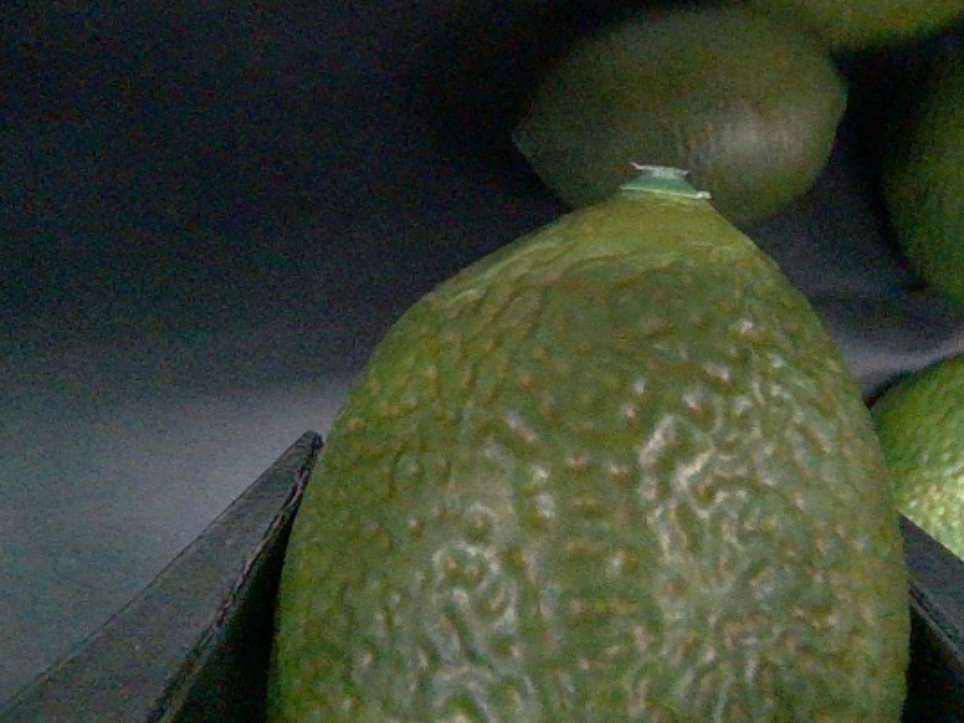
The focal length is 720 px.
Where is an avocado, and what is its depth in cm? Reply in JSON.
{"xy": [597, 399], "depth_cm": 5.9}
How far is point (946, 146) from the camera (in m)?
0.191
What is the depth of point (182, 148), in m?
0.239
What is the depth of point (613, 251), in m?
0.067
